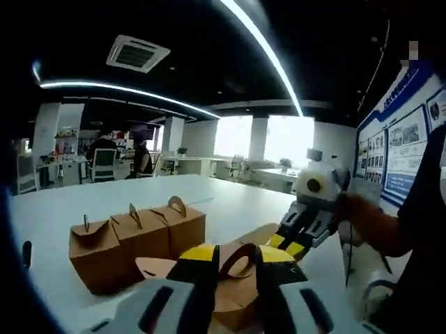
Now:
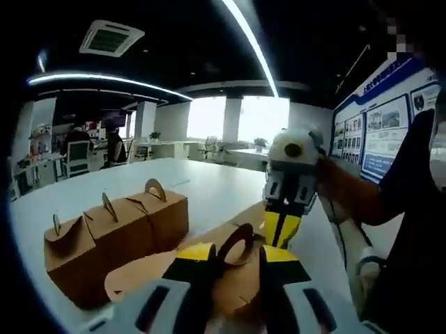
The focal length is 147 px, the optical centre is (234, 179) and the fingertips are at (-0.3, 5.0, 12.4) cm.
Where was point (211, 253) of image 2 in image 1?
[215, 254]
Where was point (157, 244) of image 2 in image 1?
[172, 252]
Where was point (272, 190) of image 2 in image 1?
[289, 218]
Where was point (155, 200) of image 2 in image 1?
[176, 214]
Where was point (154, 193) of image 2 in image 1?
[176, 208]
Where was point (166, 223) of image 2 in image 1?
[183, 234]
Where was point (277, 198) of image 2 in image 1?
[289, 226]
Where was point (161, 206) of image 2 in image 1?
[181, 220]
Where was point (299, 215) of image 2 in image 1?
[305, 245]
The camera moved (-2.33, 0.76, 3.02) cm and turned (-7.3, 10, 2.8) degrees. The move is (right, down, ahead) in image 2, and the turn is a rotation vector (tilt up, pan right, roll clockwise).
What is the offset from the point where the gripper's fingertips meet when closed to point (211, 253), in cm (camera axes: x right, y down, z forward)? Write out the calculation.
In image 1: (215, 254)
Lens distortion: too large to triangulate
Estimated depth ≈ 10.5 cm
Right of the camera ≈ -1.8 cm
Down from the camera ≈ 5.9 cm
Offset = (right, down, depth) - fingertips = (-1.8, 5.9, 10.5) - (-0.3, 5.0, 12.4) = (-1.5, 0.9, -1.9) cm
Between the fingers? yes
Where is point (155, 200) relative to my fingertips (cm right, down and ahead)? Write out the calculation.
In image 1: (176, 214)
Lens distortion: too large to triangulate
Estimated depth ≈ 24.1 cm
Right of the camera ≈ -14.4 cm
Down from the camera ≈ 3.9 cm
Offset = (right, down, depth) - fingertips = (-14.4, 3.9, 24.1) - (-0.3, 5.0, 12.4) = (-14.1, -1.1, 11.7) cm
Between the fingers? no
